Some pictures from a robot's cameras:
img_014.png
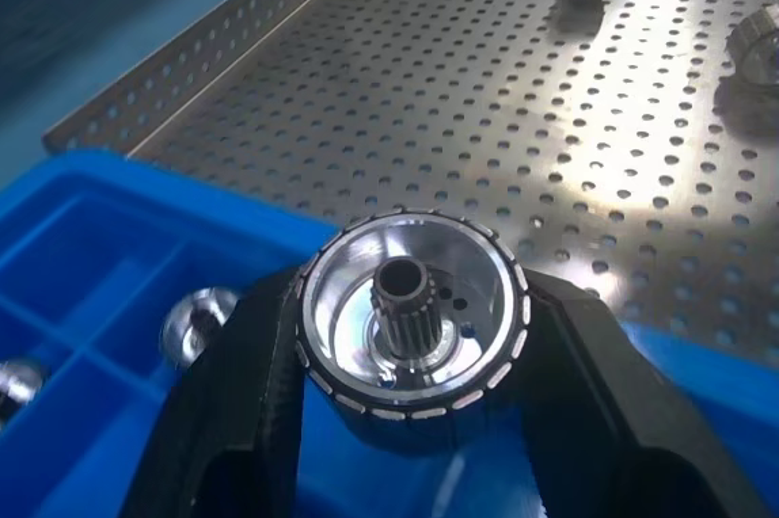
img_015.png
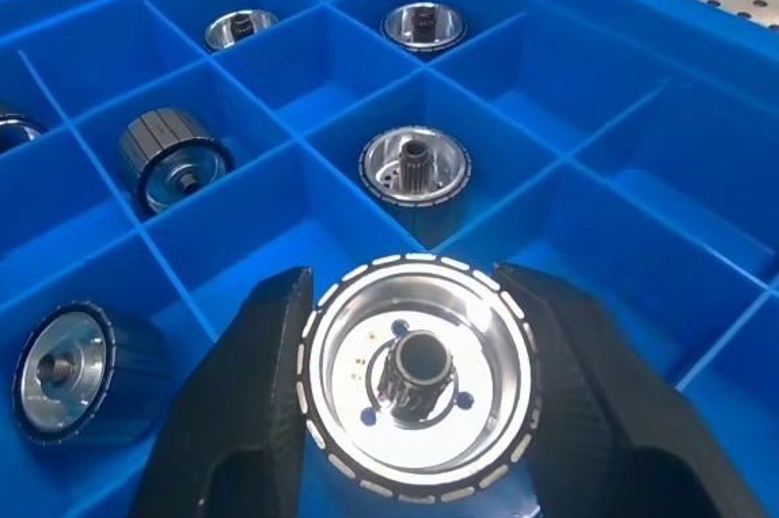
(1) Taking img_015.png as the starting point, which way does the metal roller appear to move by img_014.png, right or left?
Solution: right
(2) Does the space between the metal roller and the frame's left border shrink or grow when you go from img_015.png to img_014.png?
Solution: grow
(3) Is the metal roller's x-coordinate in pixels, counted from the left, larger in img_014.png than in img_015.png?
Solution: yes
